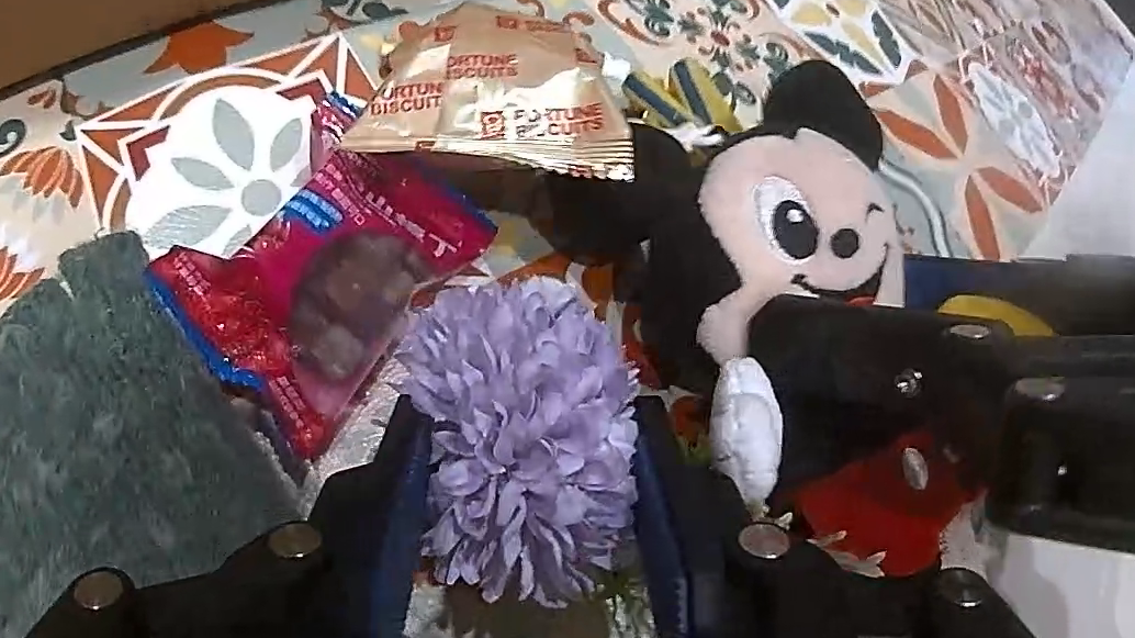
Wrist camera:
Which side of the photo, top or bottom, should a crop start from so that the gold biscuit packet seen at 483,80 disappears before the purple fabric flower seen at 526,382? Top
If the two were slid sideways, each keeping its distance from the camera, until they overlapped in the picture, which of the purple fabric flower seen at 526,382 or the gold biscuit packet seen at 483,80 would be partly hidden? The gold biscuit packet
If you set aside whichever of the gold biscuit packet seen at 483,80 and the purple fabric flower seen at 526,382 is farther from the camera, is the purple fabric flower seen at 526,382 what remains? Yes
